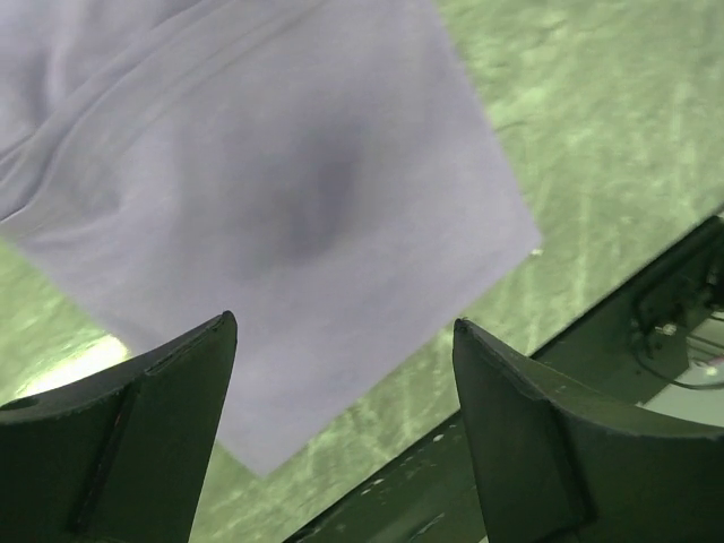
[request] Depth estimate for the cloth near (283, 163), please.
A. 43.4 cm B. 23.3 cm
[reply] B. 23.3 cm
[request] Which way should I jog the tool to line it up with the cloth, left or right?
A. right B. left
[reply] B. left
